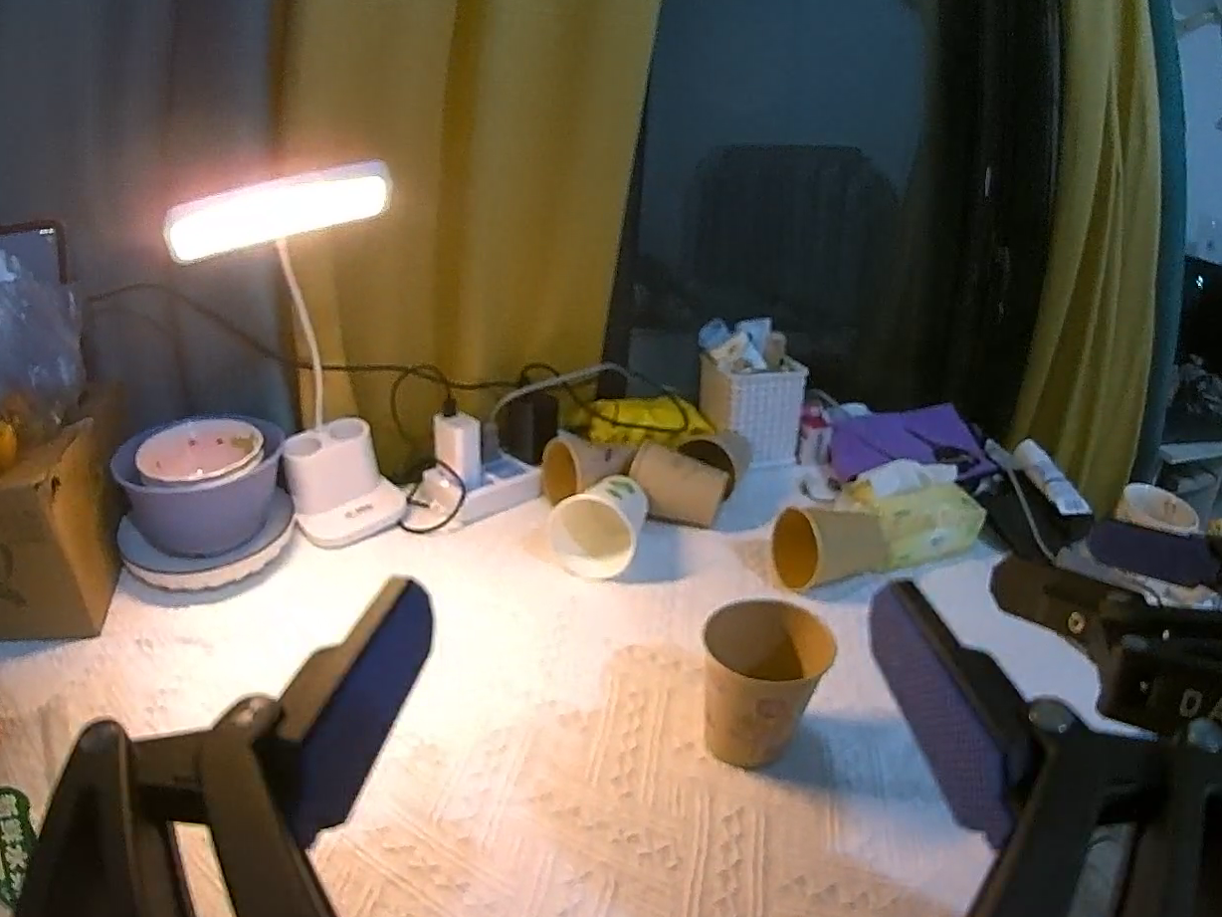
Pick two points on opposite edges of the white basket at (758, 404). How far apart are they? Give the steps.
Physical size ≈ 11.7 cm
Edge pixels: (701, 407), (800, 412)
Apparent size = √((800 − 701)² + (412 − 407)²) = 99 px
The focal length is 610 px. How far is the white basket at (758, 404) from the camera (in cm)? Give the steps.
Depth = focal length × physical size / apparent size = 610 × 11.7 / 99 = 72.1 cm
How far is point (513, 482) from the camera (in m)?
0.594
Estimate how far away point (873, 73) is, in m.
0.750
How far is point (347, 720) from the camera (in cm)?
7.7
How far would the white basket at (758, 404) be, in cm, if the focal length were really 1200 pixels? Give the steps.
Depth = focal length × physical size / apparent size = 1200 × 11.7 / 99 = 141.8 cm
